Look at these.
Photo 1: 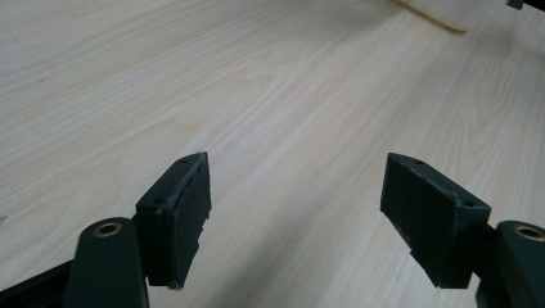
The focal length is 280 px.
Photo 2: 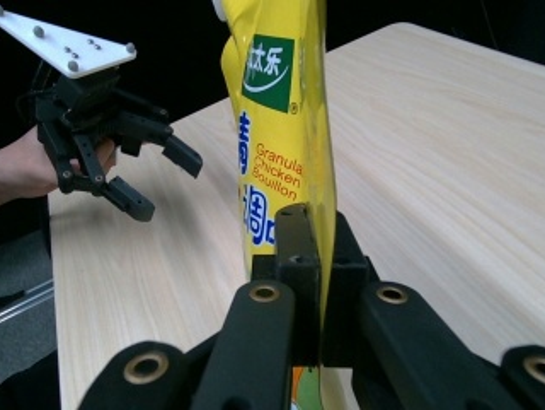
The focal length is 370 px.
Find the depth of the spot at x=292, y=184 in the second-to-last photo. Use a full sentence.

The spot at x=292, y=184 in the second-to-last photo sits 17.9 centimeters from the camera.

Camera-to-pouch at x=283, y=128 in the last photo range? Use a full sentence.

Measured from the camera, the pouch at x=283, y=128 in the last photo is 12.0 centimeters away.

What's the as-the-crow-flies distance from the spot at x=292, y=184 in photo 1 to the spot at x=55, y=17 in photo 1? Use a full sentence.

The 3D distance between the spot at x=292, y=184 in photo 1 and the spot at x=55, y=17 in photo 1 comes to 24.6 centimeters.

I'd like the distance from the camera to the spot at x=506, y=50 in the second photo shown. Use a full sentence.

The photo places the spot at x=506, y=50 in the second photo shown at a depth of 125.4 centimeters.

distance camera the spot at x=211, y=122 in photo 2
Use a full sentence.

Seen from the camera, the spot at x=211, y=122 in photo 2 lies at a depth of 51.7 centimeters.

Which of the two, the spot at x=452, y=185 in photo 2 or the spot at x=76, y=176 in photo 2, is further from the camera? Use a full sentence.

Seen from the camera, of the spot at x=452, y=185 in photo 2 and the spot at x=76, y=176 in photo 2 the further one is the spot at x=452, y=185 in photo 2.

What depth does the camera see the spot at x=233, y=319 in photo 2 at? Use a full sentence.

The spot at x=233, y=319 in photo 2 appears at a camera distance of 6.4 centimeters.

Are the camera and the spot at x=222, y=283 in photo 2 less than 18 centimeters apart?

no

